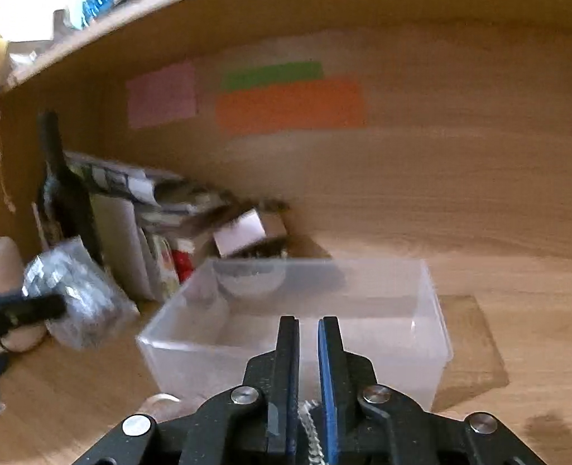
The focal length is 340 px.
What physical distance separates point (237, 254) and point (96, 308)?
268mm

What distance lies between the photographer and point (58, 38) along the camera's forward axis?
0.305 meters

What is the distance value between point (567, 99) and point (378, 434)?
0.420m

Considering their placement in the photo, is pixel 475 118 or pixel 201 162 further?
pixel 201 162

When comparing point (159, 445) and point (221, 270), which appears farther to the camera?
point (221, 270)

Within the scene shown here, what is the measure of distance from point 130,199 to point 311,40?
0.300 metres

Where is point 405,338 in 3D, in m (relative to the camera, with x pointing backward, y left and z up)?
(-0.342, -0.128, -0.114)

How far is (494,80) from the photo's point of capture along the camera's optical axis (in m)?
0.313

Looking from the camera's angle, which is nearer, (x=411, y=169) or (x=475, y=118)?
(x=475, y=118)

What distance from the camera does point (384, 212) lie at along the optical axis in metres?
0.424

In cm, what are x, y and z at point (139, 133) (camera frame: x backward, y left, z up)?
(-52.2, 24.4, 16.5)

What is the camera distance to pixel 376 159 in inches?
15.94

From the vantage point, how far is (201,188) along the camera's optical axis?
0.484m

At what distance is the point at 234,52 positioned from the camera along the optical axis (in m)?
0.416

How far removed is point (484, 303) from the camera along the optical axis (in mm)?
377

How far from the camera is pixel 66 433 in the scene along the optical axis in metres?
0.243

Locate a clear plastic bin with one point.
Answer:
(436, 332)

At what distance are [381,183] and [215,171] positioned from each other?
0.237m
